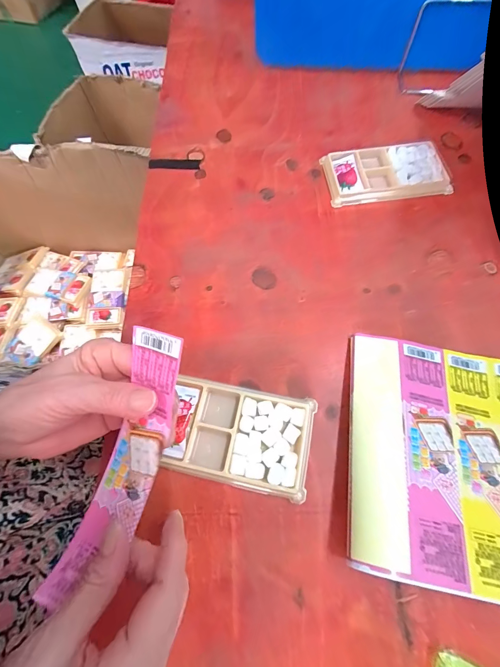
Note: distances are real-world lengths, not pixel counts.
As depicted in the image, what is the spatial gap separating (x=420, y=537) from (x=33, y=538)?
0.295m

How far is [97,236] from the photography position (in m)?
0.706

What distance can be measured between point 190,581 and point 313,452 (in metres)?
0.130

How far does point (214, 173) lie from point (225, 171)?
1.4 centimetres

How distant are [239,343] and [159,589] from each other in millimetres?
188

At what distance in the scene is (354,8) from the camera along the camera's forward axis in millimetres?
460

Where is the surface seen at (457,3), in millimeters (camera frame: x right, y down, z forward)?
(258, -411, 368)

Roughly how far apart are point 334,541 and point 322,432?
7.7cm

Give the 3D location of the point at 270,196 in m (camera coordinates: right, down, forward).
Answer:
(0.025, -0.166, 0.358)

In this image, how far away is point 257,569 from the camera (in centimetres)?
21.7

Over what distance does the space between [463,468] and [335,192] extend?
0.301m

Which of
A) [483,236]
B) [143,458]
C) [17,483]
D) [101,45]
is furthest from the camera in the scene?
[101,45]

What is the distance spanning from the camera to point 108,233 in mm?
692

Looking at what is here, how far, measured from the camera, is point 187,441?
0.797 ft

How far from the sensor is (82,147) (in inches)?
20.05

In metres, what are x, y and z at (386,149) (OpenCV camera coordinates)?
(0.167, -0.225, 0.362)

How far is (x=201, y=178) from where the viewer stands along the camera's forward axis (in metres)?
0.375

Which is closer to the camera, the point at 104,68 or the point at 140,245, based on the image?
the point at 140,245

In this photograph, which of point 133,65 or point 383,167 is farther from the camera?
point 133,65

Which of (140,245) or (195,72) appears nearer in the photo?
(140,245)

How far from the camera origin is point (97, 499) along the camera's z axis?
0.187m

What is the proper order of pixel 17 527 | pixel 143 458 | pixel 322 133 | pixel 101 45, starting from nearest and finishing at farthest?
pixel 143 458 < pixel 17 527 < pixel 322 133 < pixel 101 45

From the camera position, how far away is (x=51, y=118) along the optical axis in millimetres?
1321
